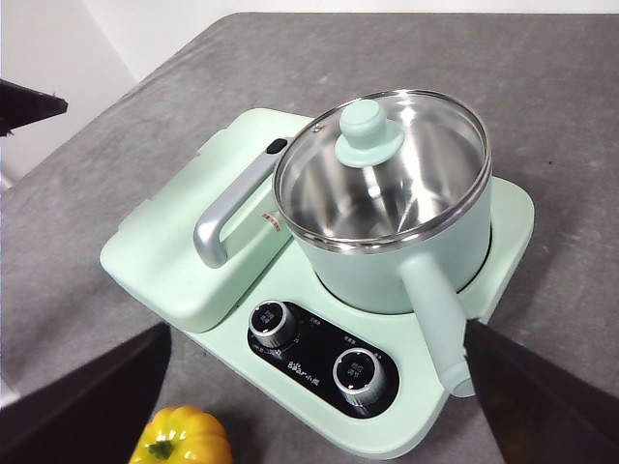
Not the pixel distance, the real one: how far is point [548, 49] from point [92, 258], in mm? -> 655
Not the pixel distance, the real one: how far is point [557, 405] from point [36, 242], in mm? -> 724
Not the pixel distance, the real one: how far is point [291, 356] from point [374, 131], in mm? -> 177
